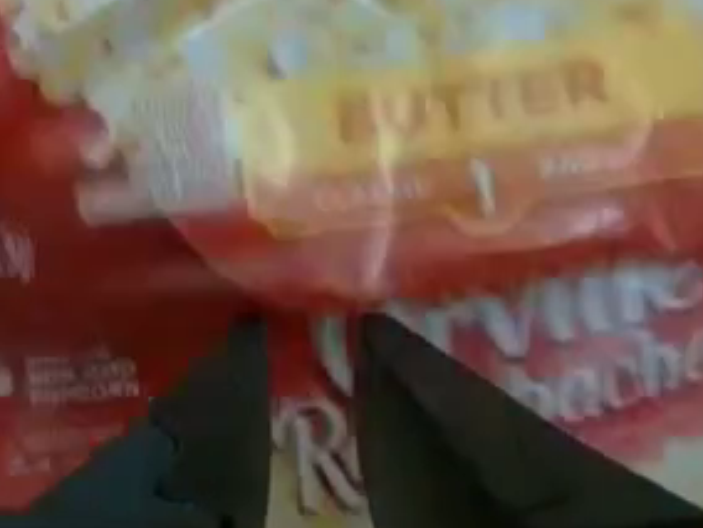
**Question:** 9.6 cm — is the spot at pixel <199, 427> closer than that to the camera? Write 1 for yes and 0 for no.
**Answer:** 1

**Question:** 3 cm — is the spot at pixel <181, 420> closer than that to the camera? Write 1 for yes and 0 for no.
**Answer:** 0

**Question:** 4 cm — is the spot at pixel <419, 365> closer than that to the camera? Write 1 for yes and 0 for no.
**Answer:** 0

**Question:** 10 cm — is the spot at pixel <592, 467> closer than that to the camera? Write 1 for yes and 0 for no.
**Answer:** 1

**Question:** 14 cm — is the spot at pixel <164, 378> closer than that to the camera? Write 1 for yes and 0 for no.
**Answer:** 1

